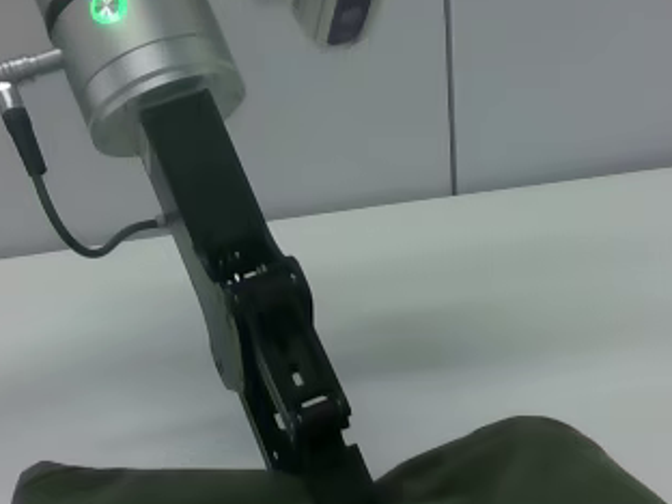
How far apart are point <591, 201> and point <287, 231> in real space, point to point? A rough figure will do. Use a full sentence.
The actual distance between point <591, 201> and point <287, 231> is close to 182 mm.
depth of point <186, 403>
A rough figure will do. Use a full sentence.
Judging by eye, point <186, 403> is 566 mm from the camera.
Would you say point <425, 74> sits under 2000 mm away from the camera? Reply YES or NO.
YES
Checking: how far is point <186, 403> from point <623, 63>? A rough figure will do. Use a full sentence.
The real-world distance between point <186, 403> and point <623, 63> is approximately 391 mm.
